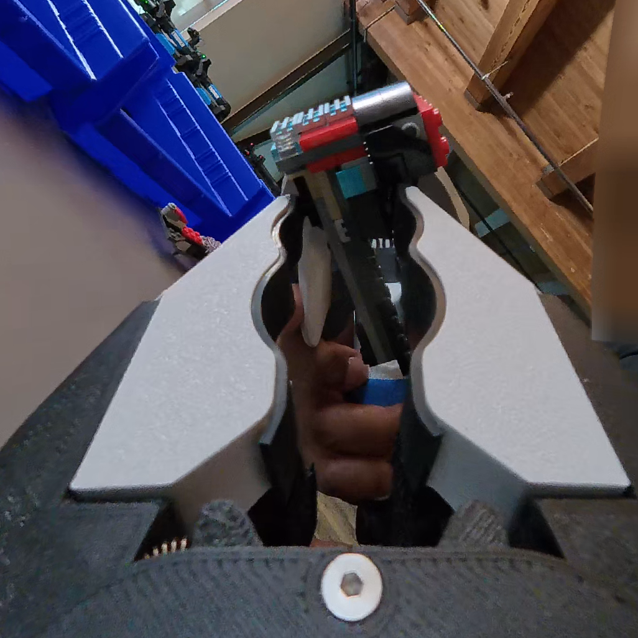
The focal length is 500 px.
Q1. I need to know if pixel (582, 27) is closer than 80 inches to the camera. Return a boolean.
A1. False

Q2. Out of pixel (220, 50) and pixel (548, 477), which one is the farther away?
A2. Pixel (220, 50).

Q3. What's the depth of pixel (405, 492) in this frame?
A3. 9.6 inches.

Q4. Is pixel (91, 296) farther from the camera than pixel (558, 613), or is it the other way around?
A4. Pixel (91, 296).

Q5. Are the camera and pixel (453, 368) separated by more than 2 inches? Return a boolean.
A5. True

